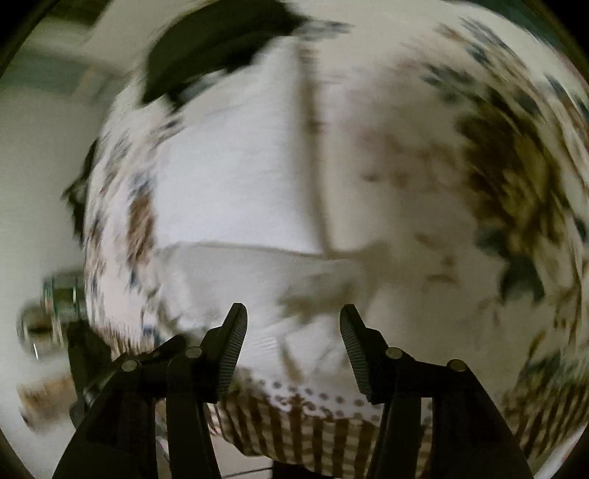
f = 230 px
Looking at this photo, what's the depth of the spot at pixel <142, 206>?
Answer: Roughly 0.35 meters.
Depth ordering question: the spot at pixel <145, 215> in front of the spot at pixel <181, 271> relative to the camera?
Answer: No.
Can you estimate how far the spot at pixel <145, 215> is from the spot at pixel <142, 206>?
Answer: Roughly 0.03 meters.
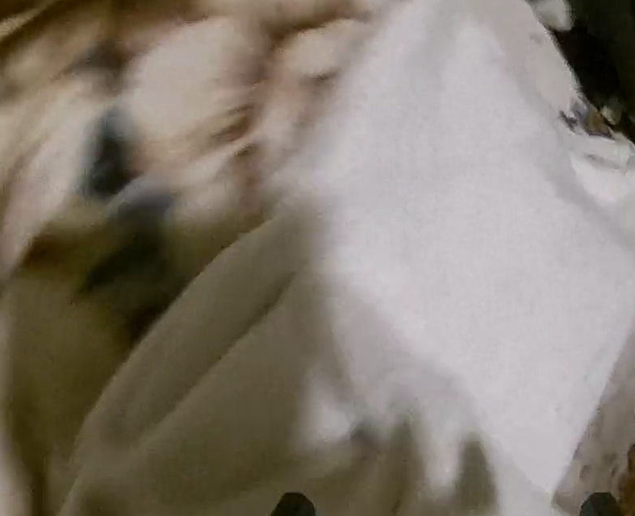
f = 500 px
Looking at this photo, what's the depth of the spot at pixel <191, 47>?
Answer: Roughly 0.18 meters.
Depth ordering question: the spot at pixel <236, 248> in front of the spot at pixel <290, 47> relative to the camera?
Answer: Yes.
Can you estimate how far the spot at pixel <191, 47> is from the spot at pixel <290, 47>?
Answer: Roughly 0.04 meters.
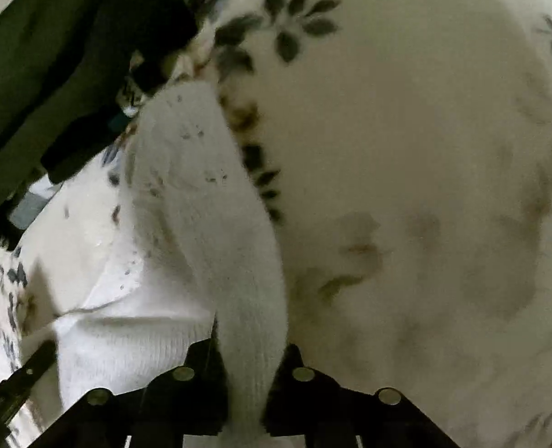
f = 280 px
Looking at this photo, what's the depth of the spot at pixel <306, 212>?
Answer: Roughly 0.11 meters.
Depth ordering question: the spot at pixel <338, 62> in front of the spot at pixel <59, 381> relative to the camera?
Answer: Yes.
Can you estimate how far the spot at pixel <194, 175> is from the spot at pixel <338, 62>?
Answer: Roughly 0.08 meters.
